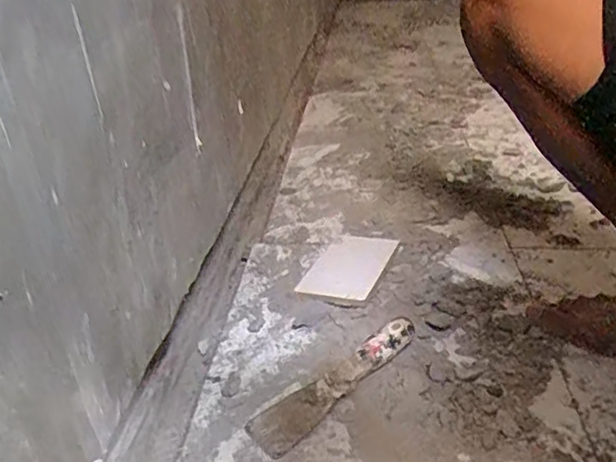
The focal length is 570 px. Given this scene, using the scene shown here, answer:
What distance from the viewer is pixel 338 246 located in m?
0.731

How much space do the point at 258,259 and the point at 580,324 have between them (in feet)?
1.244

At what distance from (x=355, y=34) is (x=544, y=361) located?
1.313 m

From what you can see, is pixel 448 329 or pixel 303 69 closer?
pixel 448 329

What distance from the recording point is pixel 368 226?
0.797 metres

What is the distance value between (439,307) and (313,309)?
13.7cm

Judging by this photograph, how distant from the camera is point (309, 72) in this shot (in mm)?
1411

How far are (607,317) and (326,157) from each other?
562 millimetres

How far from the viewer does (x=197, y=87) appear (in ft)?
1.756

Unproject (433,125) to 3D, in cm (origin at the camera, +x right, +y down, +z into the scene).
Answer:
(25.1, -21.2, 115.1)

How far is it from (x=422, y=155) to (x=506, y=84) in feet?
1.475

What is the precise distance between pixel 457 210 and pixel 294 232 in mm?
240

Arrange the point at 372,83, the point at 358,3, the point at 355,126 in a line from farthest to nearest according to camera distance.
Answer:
1. the point at 358,3
2. the point at 372,83
3. the point at 355,126

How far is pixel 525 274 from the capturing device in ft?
2.273

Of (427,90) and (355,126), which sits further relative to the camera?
(427,90)

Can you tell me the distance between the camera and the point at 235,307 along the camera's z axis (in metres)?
0.645

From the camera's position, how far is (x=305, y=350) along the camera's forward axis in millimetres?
582

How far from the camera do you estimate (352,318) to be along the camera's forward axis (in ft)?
2.012

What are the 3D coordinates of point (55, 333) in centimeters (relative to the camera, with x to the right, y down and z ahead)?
(-13.3, 5.4, 30.2)

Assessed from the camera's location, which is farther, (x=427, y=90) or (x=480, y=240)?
(x=427, y=90)

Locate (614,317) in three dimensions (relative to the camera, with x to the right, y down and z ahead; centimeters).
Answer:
(30.9, 8.7, 57.8)

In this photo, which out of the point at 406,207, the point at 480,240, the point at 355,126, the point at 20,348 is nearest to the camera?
the point at 20,348

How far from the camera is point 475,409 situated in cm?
49.8
